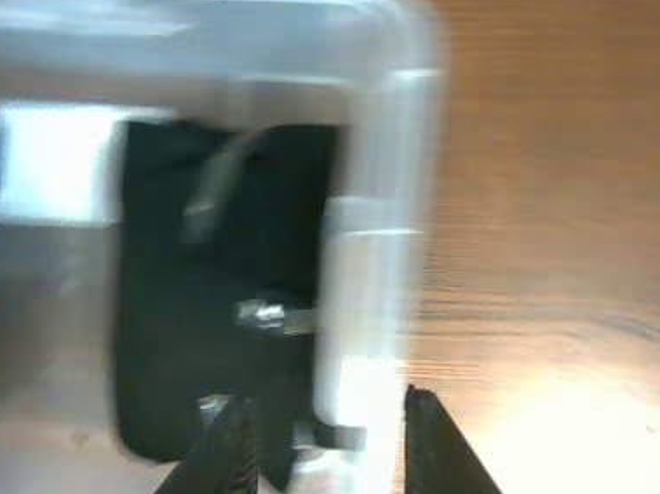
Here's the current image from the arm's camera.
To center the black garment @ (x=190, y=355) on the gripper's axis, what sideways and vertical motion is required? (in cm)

5.9 cm to the left, 10.9 cm down

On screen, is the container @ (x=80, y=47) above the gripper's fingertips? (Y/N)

Y

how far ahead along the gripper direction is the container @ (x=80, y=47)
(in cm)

approximately 28.1 cm

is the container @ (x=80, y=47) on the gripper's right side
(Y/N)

N

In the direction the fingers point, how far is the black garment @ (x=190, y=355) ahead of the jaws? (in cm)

approximately 15.8 cm

